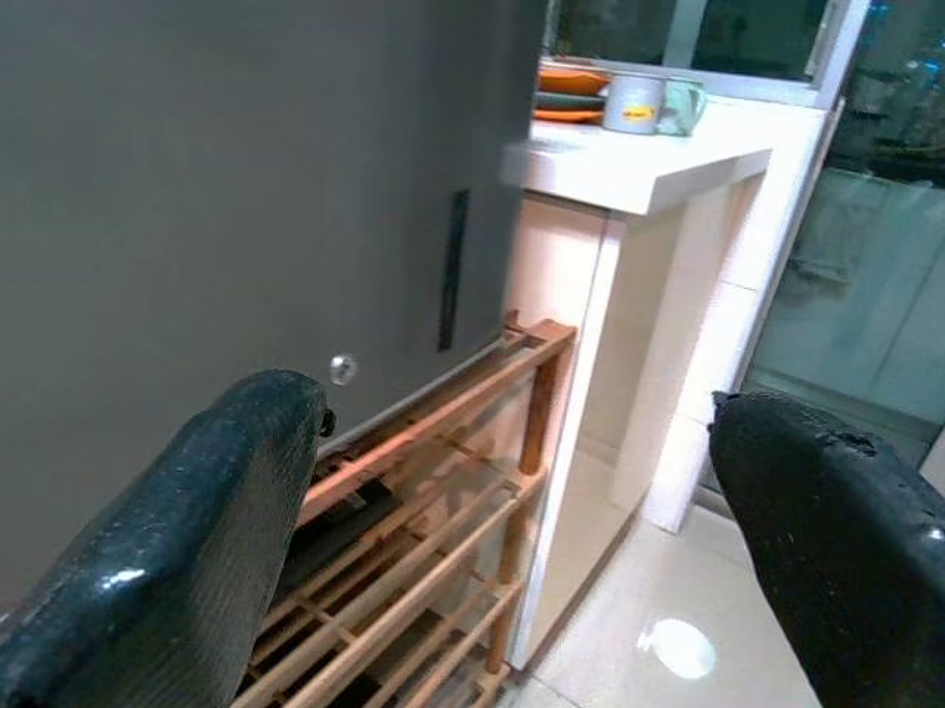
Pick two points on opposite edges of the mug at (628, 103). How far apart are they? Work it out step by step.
True size ≈ 7.5 cm
Endpoints: (607, 100), (658, 107)
Size in the image = √((658 - 607)² + (107 - 100)²) = 51 px
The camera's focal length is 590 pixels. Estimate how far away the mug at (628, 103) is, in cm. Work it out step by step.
Distance from the camera = focal length · true size / size in the image = 590 · 7.5 / 51 = 86.8 cm
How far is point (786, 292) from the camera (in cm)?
113.9
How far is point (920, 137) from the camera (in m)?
0.979
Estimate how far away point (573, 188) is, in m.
0.541
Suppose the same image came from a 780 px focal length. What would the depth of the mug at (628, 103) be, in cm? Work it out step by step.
Distance from the camera = focal length · true size / size in the image = 780 · 7.5 / 51 = 114.7 cm
